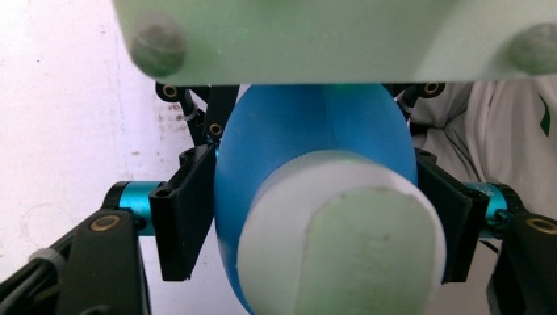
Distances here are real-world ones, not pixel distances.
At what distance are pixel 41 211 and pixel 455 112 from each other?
563 millimetres

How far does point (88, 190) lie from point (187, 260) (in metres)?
0.280

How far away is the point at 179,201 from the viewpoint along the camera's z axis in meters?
0.075

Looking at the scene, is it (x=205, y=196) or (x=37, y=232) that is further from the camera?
(x=37, y=232)

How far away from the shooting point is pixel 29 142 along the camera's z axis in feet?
0.960

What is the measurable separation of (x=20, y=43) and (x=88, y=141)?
115 mm

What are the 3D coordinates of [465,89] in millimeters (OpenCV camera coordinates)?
(276, -100, 418)

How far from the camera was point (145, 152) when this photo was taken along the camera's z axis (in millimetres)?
297

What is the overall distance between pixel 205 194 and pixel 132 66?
256 mm

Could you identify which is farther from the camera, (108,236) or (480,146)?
(480,146)

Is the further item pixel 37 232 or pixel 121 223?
pixel 37 232

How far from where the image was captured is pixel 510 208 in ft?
0.256

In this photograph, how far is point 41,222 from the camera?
0.301 m

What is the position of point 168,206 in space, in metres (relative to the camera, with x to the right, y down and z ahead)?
(-0.029, 0.013, 0.074)

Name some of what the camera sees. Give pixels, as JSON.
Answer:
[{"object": "white cap", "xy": [342, 242]}]

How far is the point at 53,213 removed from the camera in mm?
300

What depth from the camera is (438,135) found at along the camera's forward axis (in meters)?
0.464

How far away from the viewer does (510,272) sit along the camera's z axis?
6.3 centimetres
